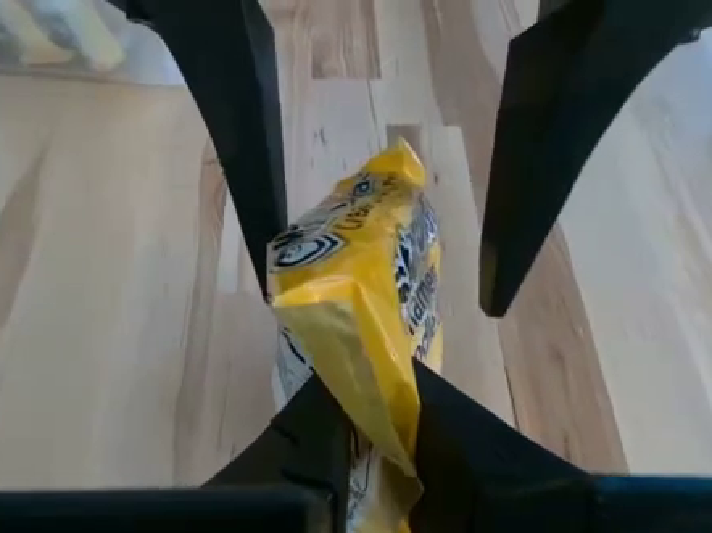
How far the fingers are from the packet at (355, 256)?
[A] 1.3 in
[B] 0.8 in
A
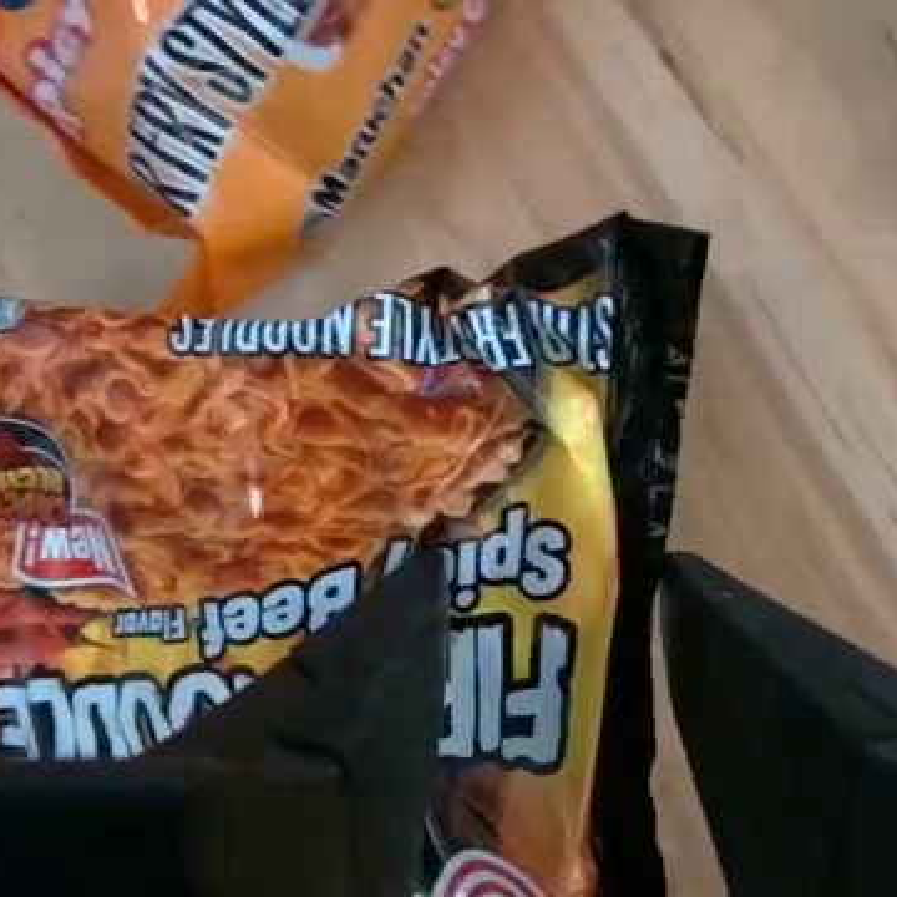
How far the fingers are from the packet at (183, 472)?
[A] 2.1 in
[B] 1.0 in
A
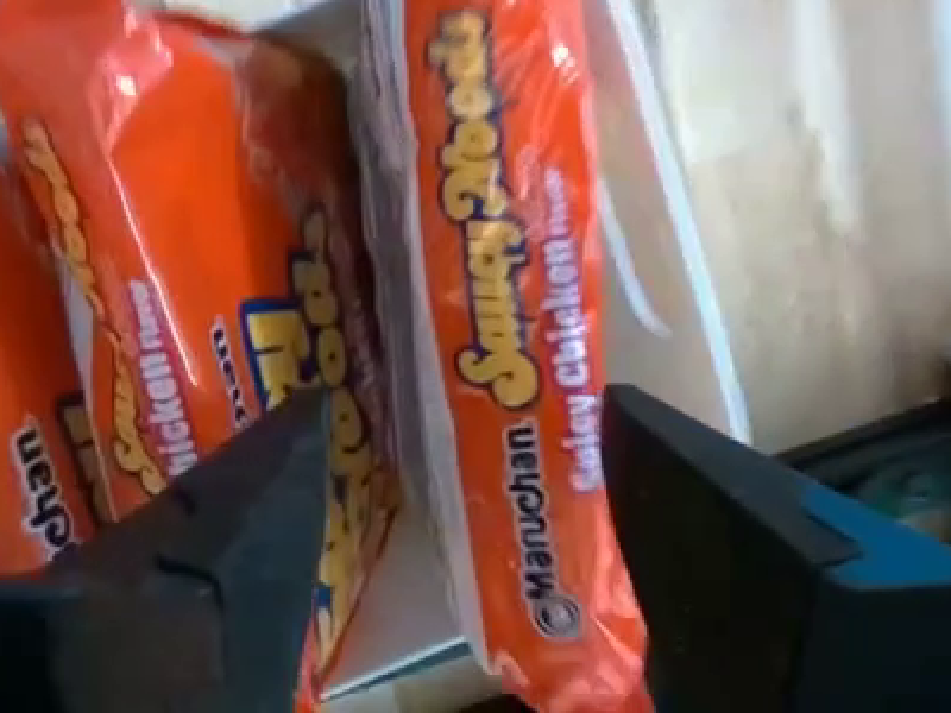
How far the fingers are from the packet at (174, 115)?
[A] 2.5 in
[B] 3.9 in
A
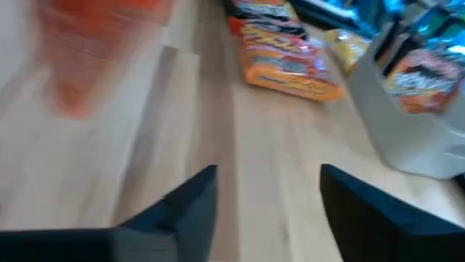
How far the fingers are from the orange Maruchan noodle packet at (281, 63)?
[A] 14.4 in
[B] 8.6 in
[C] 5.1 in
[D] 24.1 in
B
